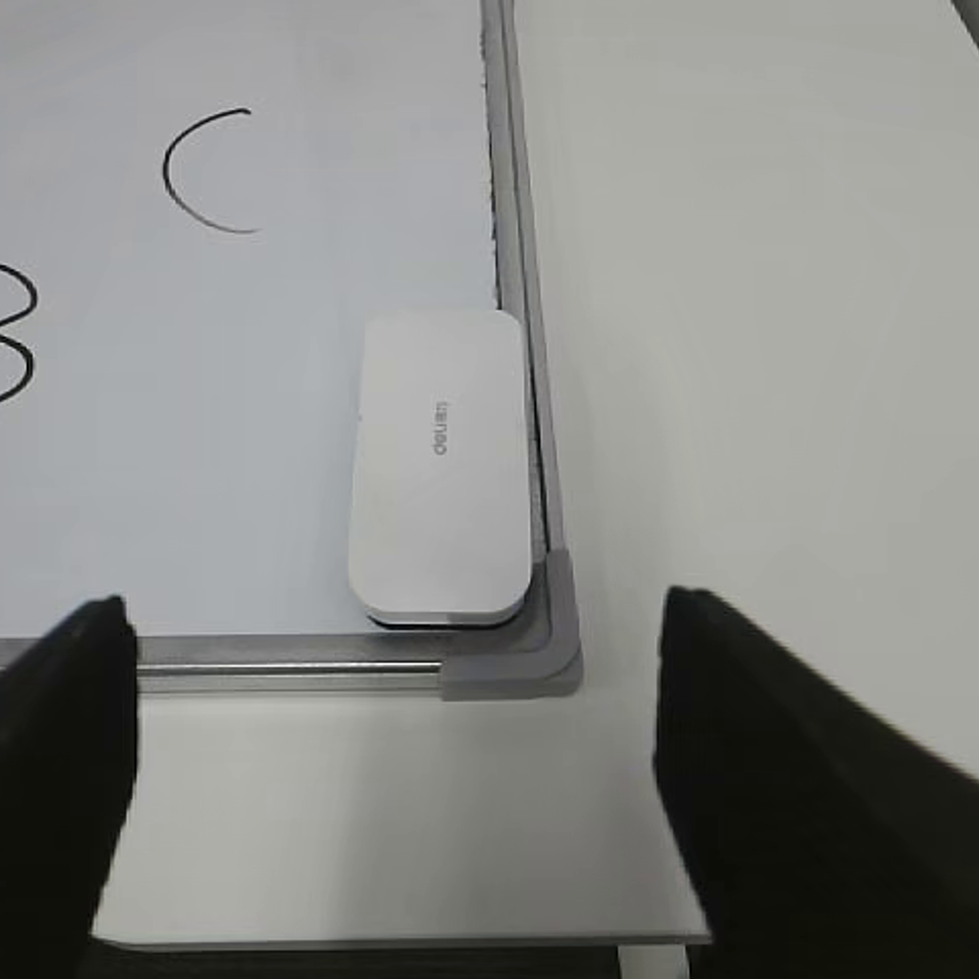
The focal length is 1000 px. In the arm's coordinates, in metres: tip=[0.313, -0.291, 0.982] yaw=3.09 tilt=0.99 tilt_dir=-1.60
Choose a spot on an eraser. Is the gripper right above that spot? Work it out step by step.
Eraser: pixel (443, 466)
Going straight down, the gripper lands at: (405, 911)
Offset right in the image ≈ 0.016 m
Offset up in the image ≈ 0.135 m
Image right, in the arm's axes = (cos(yaw), sin(yaw)) = (cos(3.09), sin(3.09)) = (-0.999, 0.052)
Image up, in the arm's axes = (-sin(yaw), cos(yaw)) = (-0.052, -0.999)
Move = offset right × image right + offset up × image up = 0.016 × (-0.999, 0.052) + 0.135 × (-0.052, -0.999) = (-0.023, -0.134) m
Target = tip + move = (0.313, -0.291) + (-0.023, -0.134) = (0.290, -0.425) m
Length of the move = √((-0.023)² + (-0.134)²) = 0.136 m
Lined up (within 0.02 m)? 0.136 ≥ 0.02, so no
